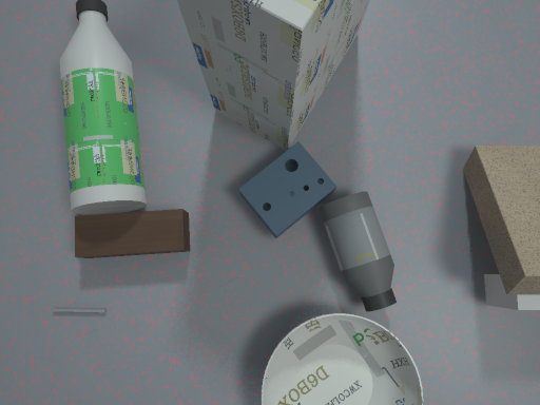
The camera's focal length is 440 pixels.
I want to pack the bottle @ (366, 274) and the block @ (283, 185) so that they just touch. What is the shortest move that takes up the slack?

4 millimetres

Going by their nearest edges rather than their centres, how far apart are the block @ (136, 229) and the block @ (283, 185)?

56 millimetres

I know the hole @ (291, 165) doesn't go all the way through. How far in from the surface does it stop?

19 millimetres

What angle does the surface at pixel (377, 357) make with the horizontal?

35 deg

